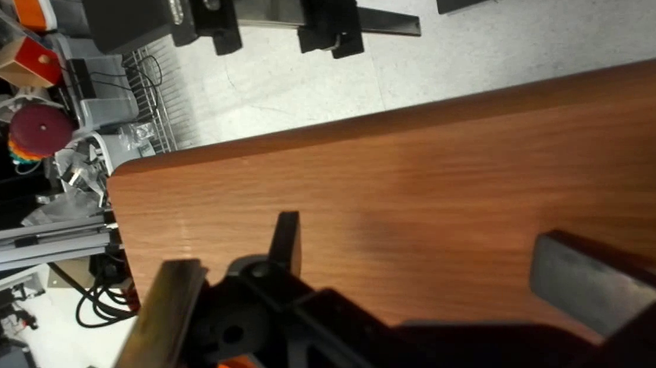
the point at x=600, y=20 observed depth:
0.705m
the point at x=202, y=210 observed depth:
0.253m
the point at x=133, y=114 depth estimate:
1.424m
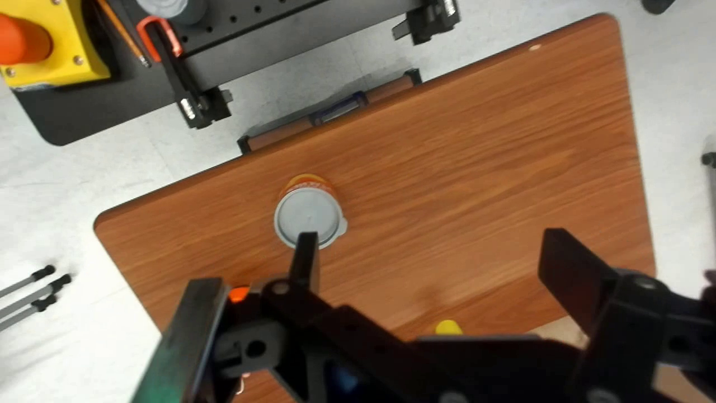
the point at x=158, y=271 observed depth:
0.447m
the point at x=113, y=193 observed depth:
1.121m
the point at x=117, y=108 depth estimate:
0.414m
